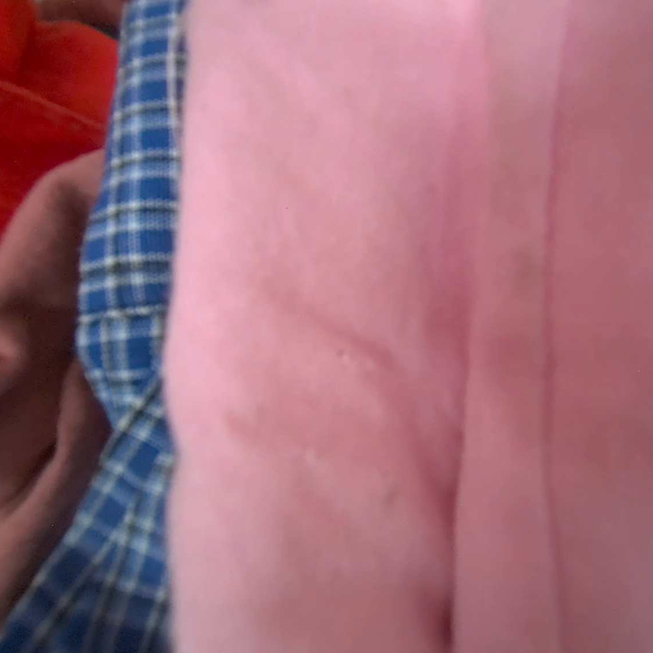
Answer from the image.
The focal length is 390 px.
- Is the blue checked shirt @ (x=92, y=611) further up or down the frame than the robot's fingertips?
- Down.
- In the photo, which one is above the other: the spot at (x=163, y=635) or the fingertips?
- The fingertips.
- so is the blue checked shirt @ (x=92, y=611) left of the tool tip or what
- Yes.
